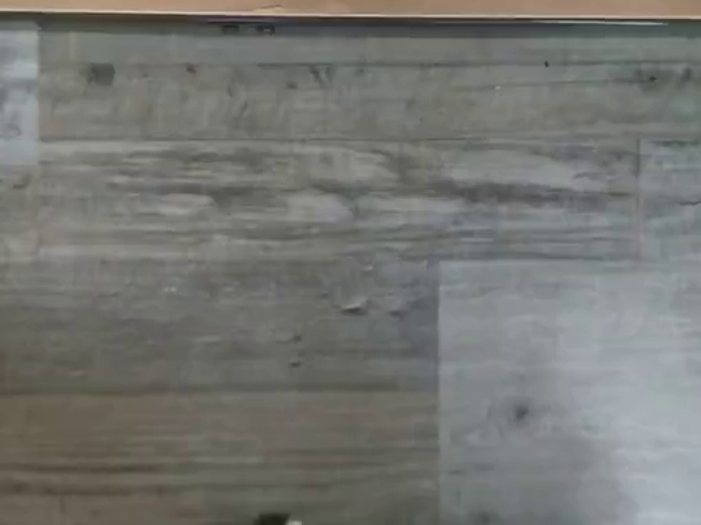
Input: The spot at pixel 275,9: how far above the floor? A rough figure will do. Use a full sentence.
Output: The spot at pixel 275,9 is 3 in above the floor.
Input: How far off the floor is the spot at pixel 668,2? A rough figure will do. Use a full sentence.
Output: Measured up from the floor, the spot at pixel 668,2 is at 3 in.
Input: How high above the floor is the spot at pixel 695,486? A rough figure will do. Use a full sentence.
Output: Relative to the floor, the height of the spot at pixel 695,486 is 0 in.
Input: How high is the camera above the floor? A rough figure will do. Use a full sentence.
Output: The lens's height over the floor is 20 in.
